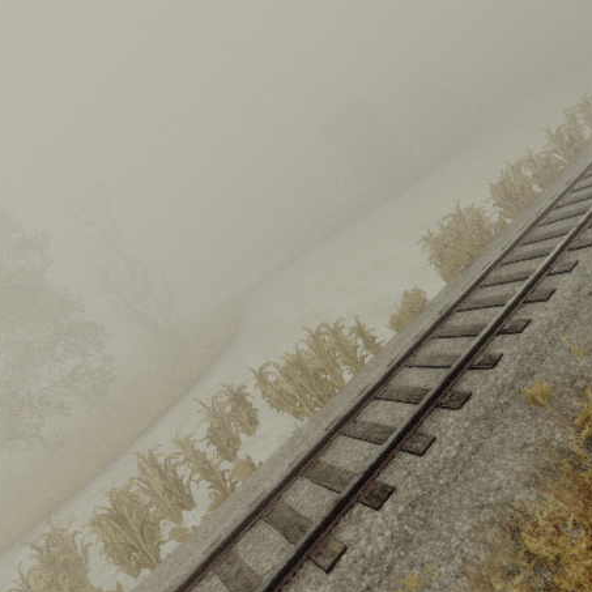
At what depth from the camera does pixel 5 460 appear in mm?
32775

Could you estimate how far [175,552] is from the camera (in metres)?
7.46

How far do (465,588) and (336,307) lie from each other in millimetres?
15675

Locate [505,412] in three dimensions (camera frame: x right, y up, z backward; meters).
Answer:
(2.95, -1.66, -5.96)

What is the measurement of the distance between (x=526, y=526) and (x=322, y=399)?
6.43 meters

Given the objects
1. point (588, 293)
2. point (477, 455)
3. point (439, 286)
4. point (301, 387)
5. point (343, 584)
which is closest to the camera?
point (343, 584)

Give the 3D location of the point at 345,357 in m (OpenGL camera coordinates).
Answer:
(1.30, -1.66, -11.10)

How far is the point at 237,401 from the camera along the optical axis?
11.8 meters

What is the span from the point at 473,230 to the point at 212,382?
13187mm

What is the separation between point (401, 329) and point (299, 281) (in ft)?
72.8

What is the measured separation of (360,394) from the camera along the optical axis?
8444 millimetres

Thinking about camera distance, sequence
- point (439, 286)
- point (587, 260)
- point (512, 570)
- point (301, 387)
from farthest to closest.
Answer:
1. point (439, 286)
2. point (301, 387)
3. point (587, 260)
4. point (512, 570)

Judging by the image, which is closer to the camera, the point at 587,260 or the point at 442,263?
the point at 587,260

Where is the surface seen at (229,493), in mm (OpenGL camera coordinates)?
(-1488, -4393, -9048)

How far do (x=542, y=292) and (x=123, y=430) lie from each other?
736 inches

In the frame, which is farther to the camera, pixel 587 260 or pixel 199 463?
pixel 199 463

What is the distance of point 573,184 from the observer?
12.3 meters

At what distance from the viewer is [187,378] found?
22.5 metres

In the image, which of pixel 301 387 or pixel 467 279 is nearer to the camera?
pixel 301 387

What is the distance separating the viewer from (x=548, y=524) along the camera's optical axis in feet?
14.3

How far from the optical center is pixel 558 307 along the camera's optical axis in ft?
24.1

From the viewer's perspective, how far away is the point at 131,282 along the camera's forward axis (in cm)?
3156

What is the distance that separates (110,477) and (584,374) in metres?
16.2
